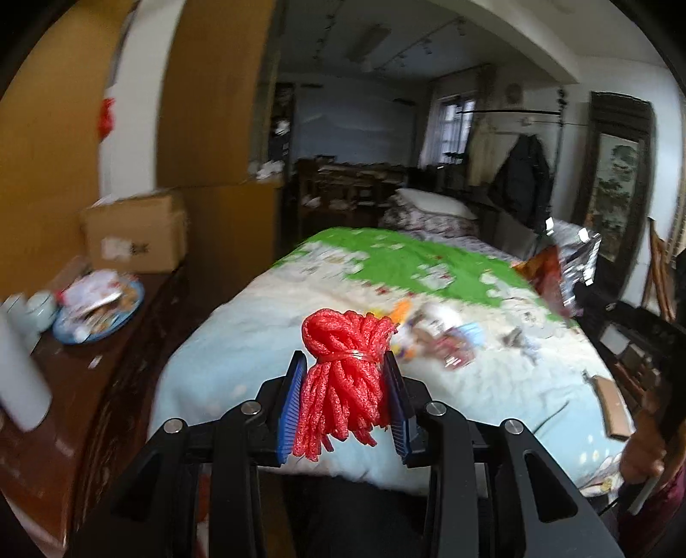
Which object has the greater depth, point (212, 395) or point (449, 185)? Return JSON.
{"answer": "point (449, 185)"}
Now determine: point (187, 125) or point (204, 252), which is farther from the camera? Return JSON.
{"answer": "point (204, 252)"}
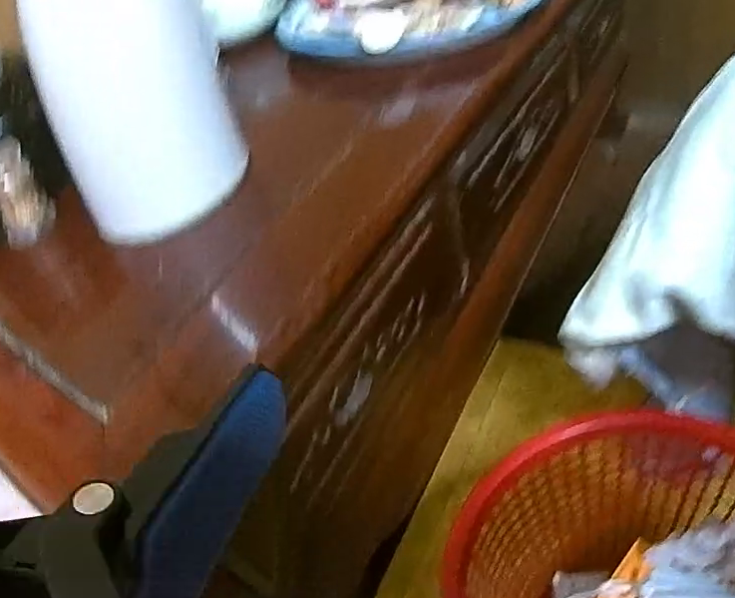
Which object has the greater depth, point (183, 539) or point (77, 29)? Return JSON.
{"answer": "point (77, 29)"}
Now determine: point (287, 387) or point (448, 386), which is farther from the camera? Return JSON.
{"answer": "point (448, 386)"}
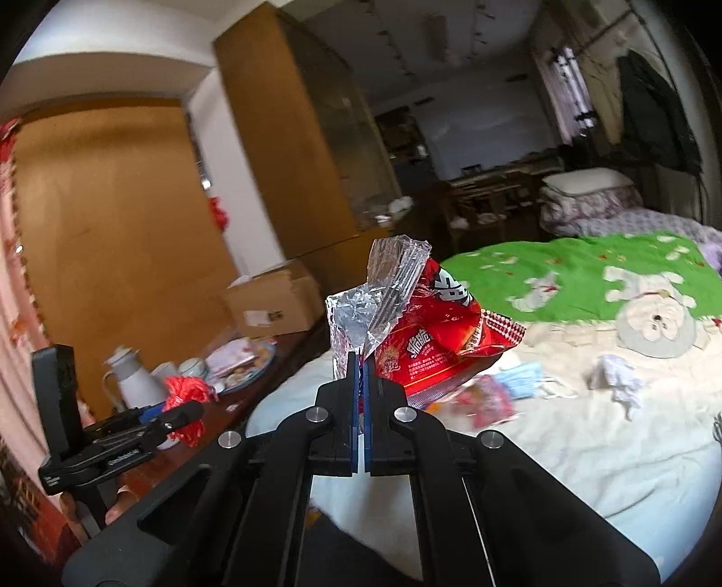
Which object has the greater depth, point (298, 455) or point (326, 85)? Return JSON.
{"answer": "point (326, 85)"}
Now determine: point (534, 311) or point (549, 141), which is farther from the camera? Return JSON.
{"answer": "point (549, 141)"}
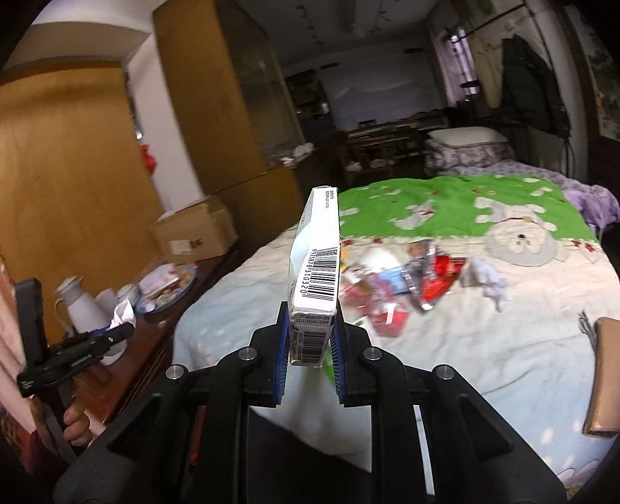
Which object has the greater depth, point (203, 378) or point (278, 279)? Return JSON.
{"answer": "point (278, 279)"}
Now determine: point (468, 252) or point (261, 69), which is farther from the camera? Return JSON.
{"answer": "point (261, 69)"}
